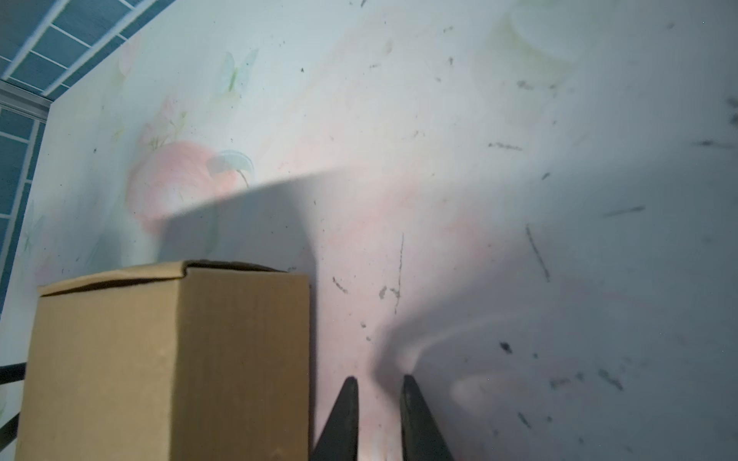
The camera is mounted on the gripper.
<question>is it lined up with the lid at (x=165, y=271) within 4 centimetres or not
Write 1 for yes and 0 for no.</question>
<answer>0</answer>
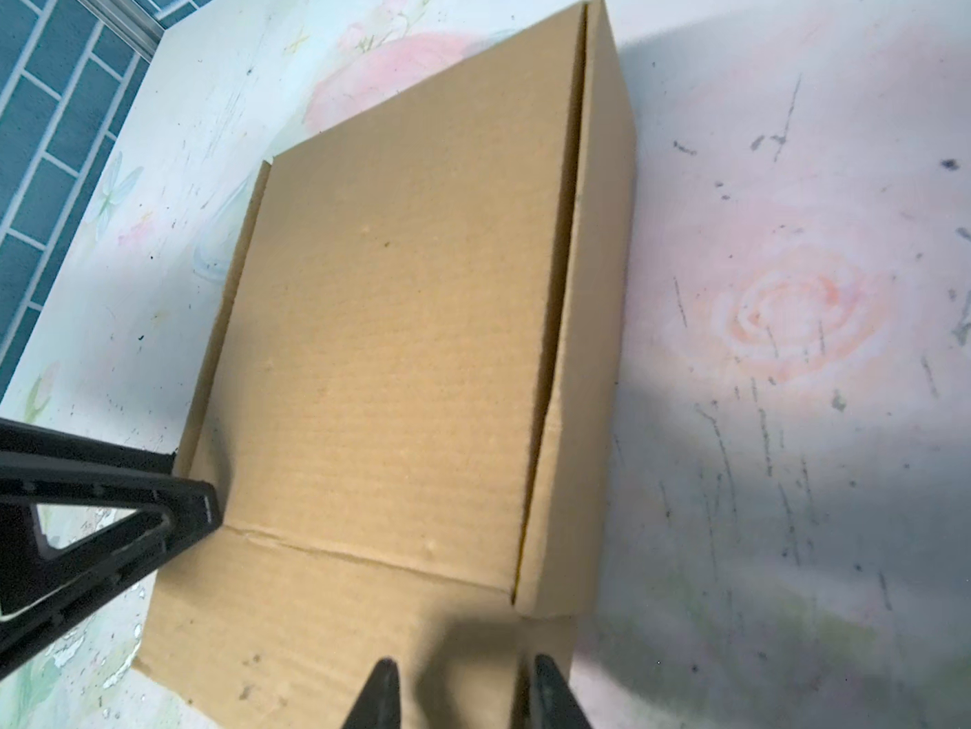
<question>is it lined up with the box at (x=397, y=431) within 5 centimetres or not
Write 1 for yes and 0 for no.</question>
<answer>1</answer>
